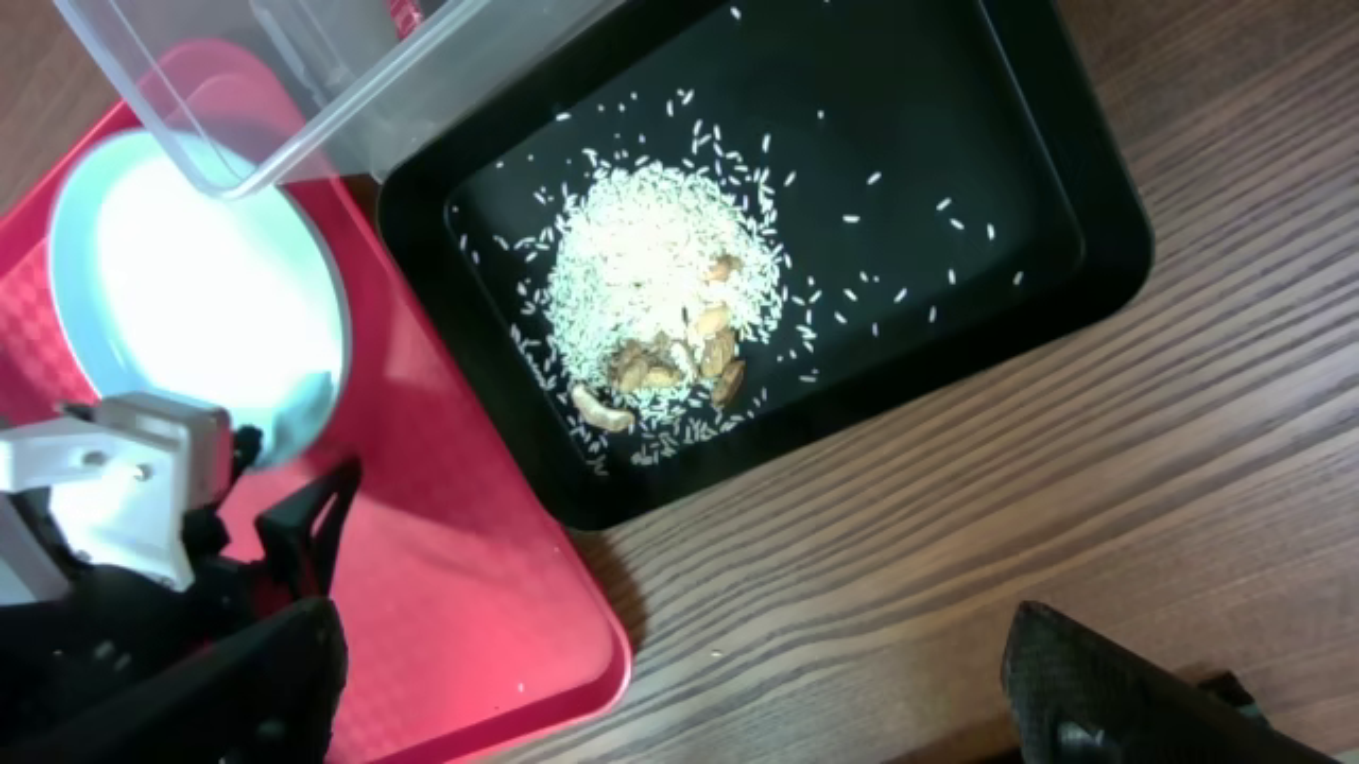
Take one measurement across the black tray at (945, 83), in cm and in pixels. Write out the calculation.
Physical size: about 27.8 cm
Opposite edges: (445, 339), (1082, 68)
Apparent size = sqrt((1082 - 445)^2 + (339 - 68)^2) = 692 px
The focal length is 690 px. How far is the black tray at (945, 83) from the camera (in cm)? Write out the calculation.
Distance from the camera = focal length * physical size / apparent size = 690 * 27.8 / 692 = 27.7 cm
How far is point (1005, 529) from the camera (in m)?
0.318
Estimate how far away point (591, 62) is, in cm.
28.6
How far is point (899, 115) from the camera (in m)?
0.278
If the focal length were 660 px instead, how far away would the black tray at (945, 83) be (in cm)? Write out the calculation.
Distance from the camera = focal length * physical size / apparent size = 660 * 27.8 / 692 = 26.5 cm
